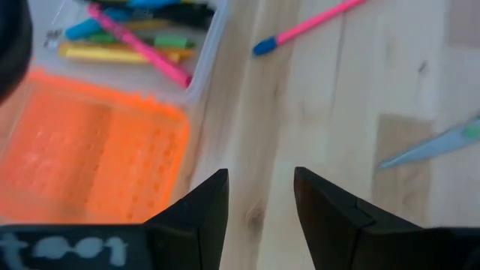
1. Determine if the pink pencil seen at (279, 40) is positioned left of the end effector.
no
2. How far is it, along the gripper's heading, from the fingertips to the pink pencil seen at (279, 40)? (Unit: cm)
Roughly 16.5 cm ahead of the tips.
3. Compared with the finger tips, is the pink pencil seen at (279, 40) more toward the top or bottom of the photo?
The pink pencil seen at (279, 40) is nearer the top of the photo than the finger tips.
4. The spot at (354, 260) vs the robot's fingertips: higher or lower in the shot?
In the shot, the spot at (354, 260) appears lower than the robot's fingertips.
